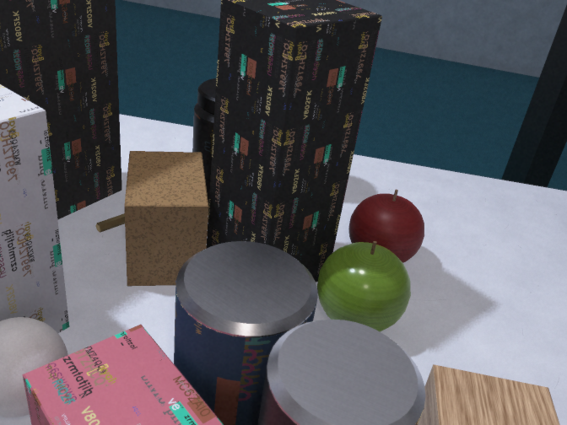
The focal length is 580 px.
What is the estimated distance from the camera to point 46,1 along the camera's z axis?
0.413 metres

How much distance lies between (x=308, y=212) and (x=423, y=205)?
225 mm

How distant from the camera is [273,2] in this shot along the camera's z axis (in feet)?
1.201

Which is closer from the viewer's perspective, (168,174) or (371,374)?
(371,374)

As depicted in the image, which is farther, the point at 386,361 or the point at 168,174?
the point at 168,174

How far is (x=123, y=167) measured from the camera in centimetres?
59.7

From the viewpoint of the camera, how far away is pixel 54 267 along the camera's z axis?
1.202 feet

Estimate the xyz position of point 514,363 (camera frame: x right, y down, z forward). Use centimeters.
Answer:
(16.8, 11.0, 42.8)

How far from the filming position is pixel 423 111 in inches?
104.53

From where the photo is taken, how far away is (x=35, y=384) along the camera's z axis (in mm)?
271

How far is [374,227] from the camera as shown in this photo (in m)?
0.475

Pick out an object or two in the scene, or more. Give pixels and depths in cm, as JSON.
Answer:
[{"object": "can", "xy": [237, 321], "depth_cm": 27.2}, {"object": "box", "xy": [164, 215], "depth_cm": 41.4}]

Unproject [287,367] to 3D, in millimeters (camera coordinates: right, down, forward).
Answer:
(2, 63, 236)

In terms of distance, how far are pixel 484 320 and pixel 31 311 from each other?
337 millimetres

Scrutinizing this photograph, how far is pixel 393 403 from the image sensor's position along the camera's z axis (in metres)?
0.228

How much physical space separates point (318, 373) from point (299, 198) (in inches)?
7.29

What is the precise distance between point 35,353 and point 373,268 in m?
0.221
